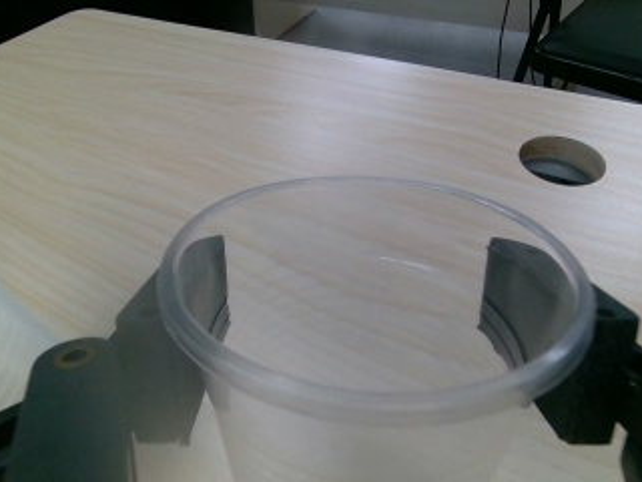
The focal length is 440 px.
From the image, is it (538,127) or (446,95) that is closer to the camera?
(538,127)

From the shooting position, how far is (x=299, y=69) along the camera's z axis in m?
0.38

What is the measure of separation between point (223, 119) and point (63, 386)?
0.29m

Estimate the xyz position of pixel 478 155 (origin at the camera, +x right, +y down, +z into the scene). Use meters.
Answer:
(0.101, -0.055, 0.279)

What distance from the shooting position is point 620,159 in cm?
26.7

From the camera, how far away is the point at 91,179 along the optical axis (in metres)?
0.29

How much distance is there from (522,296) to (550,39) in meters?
0.91

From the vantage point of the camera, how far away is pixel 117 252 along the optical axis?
0.24m

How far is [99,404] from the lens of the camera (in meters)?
0.06

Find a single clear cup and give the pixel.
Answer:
(376, 292)

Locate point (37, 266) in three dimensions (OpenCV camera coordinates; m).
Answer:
(-0.159, 0.014, 0.242)

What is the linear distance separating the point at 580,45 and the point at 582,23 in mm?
100

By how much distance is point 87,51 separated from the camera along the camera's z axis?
43.0 centimetres

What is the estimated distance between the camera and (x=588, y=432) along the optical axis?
3.11 inches

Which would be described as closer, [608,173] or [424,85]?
[608,173]

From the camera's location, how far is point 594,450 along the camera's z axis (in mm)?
160

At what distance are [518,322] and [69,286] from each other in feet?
0.72

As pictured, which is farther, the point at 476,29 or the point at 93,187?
the point at 476,29
